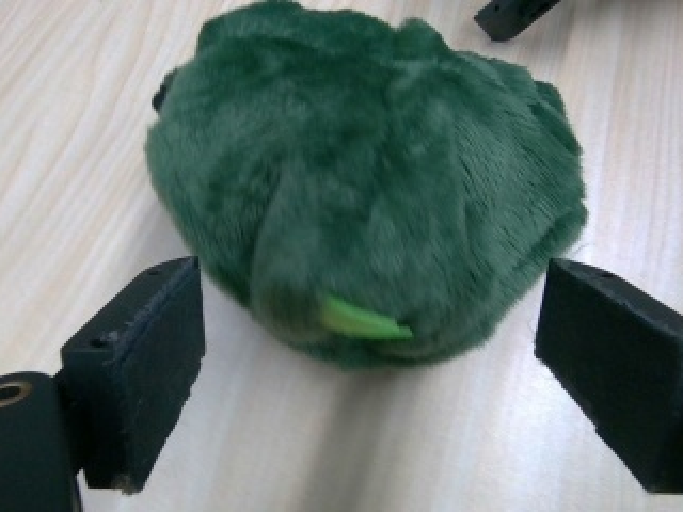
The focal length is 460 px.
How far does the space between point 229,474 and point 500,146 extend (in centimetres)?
14.2

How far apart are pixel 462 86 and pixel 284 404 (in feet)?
0.409

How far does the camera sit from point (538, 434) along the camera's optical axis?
0.552ft

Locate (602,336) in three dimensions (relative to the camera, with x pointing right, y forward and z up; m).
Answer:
(0.046, 0.082, -0.014)

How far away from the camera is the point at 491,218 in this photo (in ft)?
0.415

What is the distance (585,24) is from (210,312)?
244 millimetres

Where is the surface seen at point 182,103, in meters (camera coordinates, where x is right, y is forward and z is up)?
(-0.049, 0.141, 0.047)

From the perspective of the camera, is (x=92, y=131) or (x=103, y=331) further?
(x=92, y=131)

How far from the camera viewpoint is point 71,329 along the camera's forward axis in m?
0.185

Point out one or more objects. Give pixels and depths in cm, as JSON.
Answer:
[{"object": "plush toy", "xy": [363, 182], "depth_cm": 11.7}]

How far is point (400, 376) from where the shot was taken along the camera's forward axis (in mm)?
177

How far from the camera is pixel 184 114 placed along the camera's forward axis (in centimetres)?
13.9

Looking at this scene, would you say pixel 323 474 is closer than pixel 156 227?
Yes

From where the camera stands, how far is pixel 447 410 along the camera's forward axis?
17.2 centimetres

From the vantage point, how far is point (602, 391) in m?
0.082

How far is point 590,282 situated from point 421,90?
0.232 feet

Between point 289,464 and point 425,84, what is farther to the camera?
point 289,464

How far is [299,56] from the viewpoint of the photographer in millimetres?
138
